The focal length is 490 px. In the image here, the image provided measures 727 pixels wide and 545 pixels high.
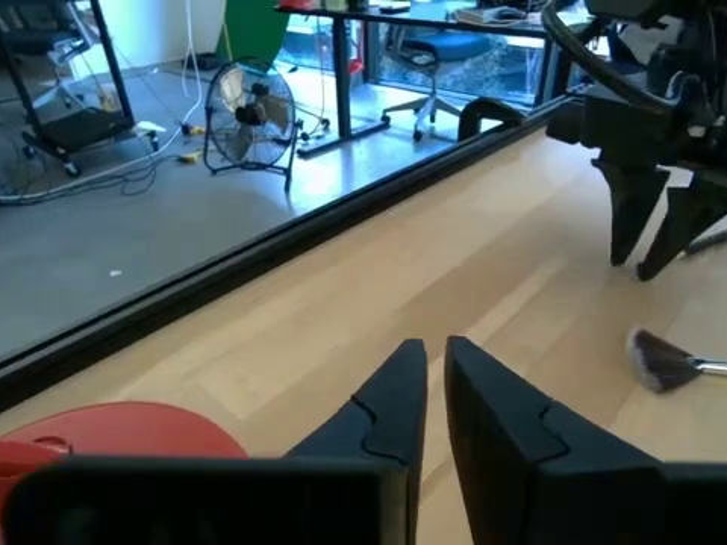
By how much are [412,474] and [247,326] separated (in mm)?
264

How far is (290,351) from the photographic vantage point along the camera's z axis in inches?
11.61

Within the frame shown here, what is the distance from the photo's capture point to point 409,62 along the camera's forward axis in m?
3.34

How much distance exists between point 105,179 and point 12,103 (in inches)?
33.47

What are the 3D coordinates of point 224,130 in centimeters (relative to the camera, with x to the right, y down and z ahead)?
(-78.7, -80.6, 282.5)

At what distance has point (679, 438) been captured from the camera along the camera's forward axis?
0.23 metres

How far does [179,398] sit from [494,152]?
1.457 ft

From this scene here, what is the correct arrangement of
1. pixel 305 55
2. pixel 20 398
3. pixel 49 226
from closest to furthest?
1. pixel 20 398
2. pixel 49 226
3. pixel 305 55

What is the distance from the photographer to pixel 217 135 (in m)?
2.86

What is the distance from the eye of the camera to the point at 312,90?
3.88 m

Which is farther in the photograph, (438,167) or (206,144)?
(206,144)

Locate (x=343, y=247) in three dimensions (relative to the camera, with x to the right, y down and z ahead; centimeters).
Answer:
(-1.6, -2.0, 39.5)

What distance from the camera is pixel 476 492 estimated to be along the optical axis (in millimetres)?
80

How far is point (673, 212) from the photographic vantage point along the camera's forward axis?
312 mm

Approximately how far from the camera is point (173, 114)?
358.9cm

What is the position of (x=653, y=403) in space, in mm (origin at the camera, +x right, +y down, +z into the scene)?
(153, 69, 251)

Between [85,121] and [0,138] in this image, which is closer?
[0,138]

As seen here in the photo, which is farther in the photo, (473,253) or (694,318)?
(473,253)

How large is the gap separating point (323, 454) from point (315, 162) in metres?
3.08

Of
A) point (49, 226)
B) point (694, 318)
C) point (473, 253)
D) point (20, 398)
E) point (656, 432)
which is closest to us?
point (656, 432)

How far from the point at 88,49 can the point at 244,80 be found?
5.276 ft

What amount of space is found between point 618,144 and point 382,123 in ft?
11.06

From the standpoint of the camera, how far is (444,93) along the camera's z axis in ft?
11.94
